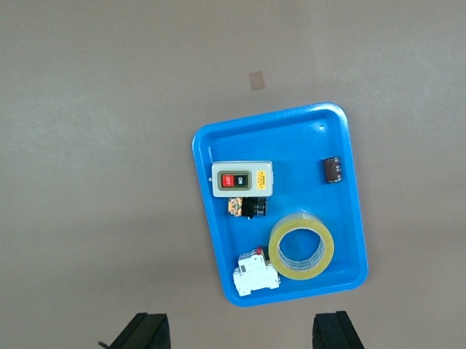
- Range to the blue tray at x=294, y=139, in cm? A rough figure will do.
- about 57 cm
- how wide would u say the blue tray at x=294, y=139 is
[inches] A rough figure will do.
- about 10 in
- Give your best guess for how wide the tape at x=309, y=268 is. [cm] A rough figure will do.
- about 11 cm
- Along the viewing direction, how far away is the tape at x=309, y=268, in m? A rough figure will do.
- about 0.58 m
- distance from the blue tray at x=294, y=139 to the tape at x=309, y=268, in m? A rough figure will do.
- about 0.23 m
